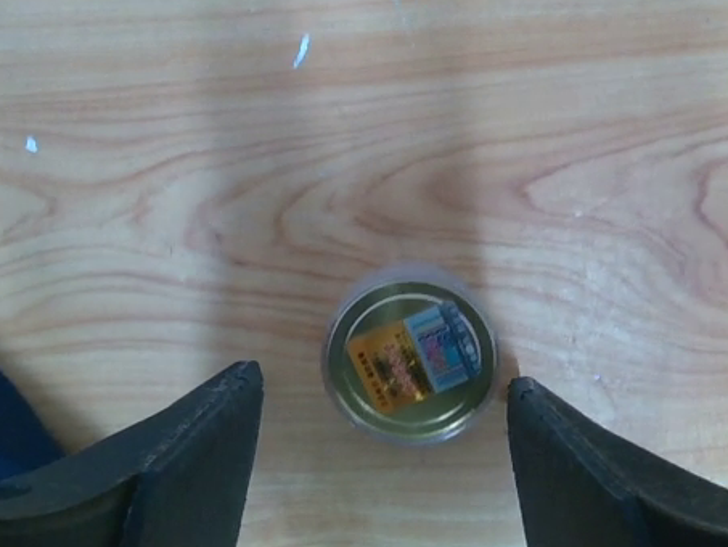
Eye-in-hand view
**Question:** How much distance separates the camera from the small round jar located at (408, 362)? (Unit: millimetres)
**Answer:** Its depth is about 134 millimetres.

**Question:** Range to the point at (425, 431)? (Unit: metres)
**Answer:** 0.137 metres or so.

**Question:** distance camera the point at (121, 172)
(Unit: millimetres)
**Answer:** 145 millimetres or so.

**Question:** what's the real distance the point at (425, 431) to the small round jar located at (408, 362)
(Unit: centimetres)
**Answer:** Roughly 1.7 centimetres in a straight line.

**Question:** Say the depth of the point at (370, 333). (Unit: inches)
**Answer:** It's 5.3 inches away.

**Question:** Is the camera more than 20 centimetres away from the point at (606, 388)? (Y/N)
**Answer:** N.

